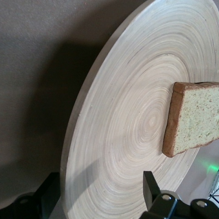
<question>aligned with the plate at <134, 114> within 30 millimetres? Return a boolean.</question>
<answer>false</answer>
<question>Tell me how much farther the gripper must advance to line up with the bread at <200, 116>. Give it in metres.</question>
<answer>approx. 0.112 metres</answer>
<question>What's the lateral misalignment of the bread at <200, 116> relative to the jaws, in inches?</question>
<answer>5.7 inches right</answer>
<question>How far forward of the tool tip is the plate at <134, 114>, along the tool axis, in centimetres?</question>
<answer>approx. 4.6 centimetres</answer>
